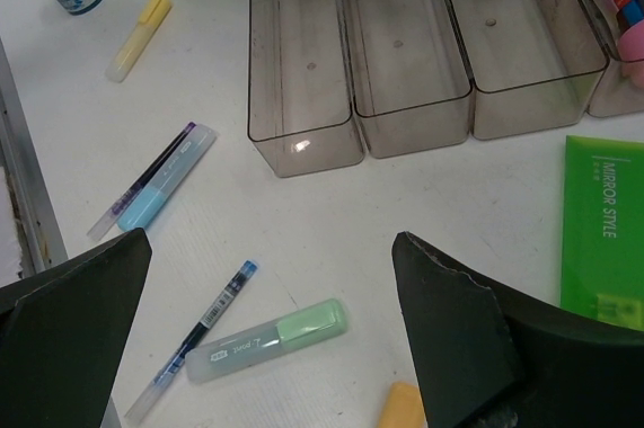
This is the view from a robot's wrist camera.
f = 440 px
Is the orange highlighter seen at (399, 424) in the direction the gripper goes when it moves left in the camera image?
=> No.
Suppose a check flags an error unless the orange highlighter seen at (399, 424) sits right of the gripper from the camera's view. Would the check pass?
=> Yes.
